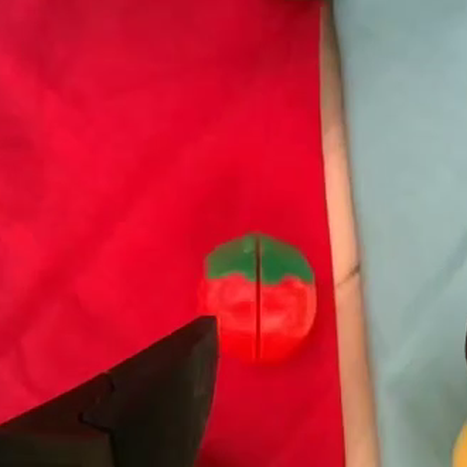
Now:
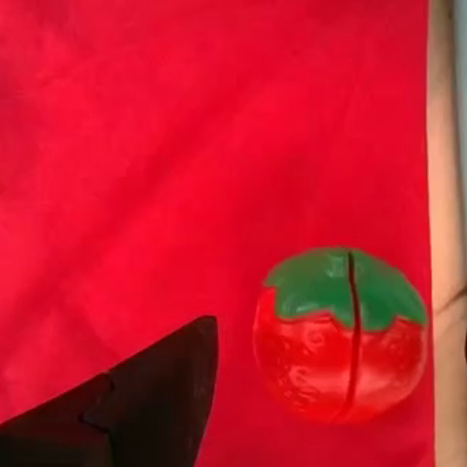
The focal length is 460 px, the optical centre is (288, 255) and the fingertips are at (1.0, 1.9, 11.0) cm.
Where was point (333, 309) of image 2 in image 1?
[245, 273]
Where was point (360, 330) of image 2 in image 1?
[260, 285]
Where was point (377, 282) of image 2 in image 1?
[277, 254]
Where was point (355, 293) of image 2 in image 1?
[259, 261]
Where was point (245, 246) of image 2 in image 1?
[194, 240]
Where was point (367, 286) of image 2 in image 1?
[269, 257]
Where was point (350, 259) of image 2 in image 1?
[257, 240]
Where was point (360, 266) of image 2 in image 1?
[264, 244]
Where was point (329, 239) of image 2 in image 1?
[255, 232]
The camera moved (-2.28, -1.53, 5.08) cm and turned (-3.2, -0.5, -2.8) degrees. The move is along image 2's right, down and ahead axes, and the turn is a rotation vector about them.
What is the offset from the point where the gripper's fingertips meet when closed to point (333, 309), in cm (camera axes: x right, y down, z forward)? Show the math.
Same point in image 1: (245, 273)
Lens distortion: small
Without the rotation = (245, 273) rotated by (3.2, 0.5, 2.8) degrees = (249, 245)
Parallax in x = 249 - 333 = -84 px
Pixels from centre = 249 - 288 = -39 px
Depth = (focal length * move right - pixels from centre * move ahead) / parallax = (460 * (-2.28) - (-39) * 5.08) / (-84) = (-1048.8 - (-198.12)) / (-84) = -850.68 / (-84) = 10.1 cm
Right of the camera = (x - centre x) * depth / focal length = (333 - 288) * 10.1 / 460 = 1.0 cm
Down from the camera = (y - centre y) * depth / focal length = (309 - 255) * 10.1 / 460 = 1.2 cm
From the fingertips = (right, down, depth) - fingertips = (1.0, 1.2, 10.1) - (1.0, 1.9, 11.0) = (0.0, -0.7, -0.9) cm
Between the fingers? yes
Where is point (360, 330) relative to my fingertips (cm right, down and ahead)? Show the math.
Same point in image 1: (260, 285)
Lens distortion: small
Without the rotation = (260, 285) rotated by (3.2, 0.5, 2.8) degrees = (263, 258)
Parallax in x = 263 - 360 = -97 px
Pixels from centre = 263 - 288 = -25 px
Depth = (focal length * move right - pixels from centre * move ahead) / parallax = (460 * (-2.28) - (-25) * 5.08) / (-97) = (-1048.8 - (-127)) / (-97) = -921.8 / (-97) = 9.5 cm
Right of the camera = (x - centre x) * depth / focal length = (360 - 288) * 9.5 / 460 = 1.5 cm
Down from the camera = (y - centre y) * depth / focal length = (330 - 255) * 9.5 / 460 = 1.5 cm
From the fingertips = (right, down, depth) - fingertips = (1.5, 1.5, 9.5) - (1.0, 1.9, 11.0) = (0.5, -0.4, -1.5) cm
Between the fingers? yes
